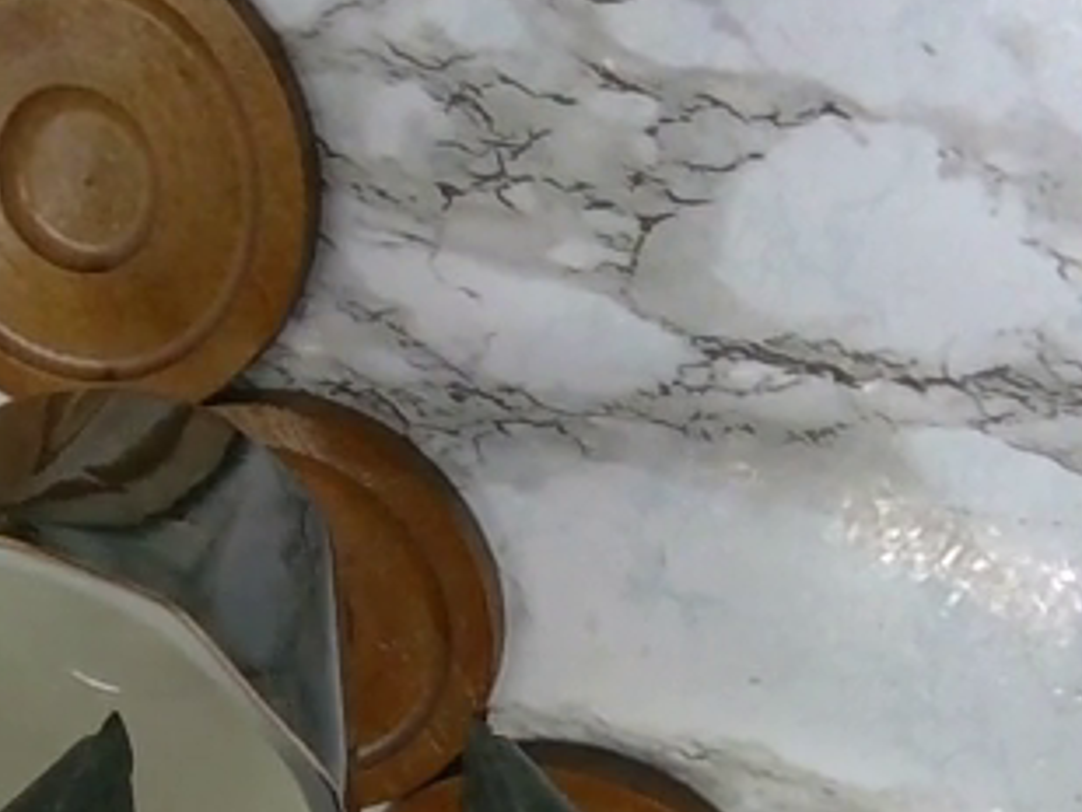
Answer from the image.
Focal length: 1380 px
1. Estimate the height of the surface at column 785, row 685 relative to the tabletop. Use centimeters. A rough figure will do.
0
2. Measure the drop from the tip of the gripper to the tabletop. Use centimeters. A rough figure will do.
17
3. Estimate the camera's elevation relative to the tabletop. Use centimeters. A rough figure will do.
29
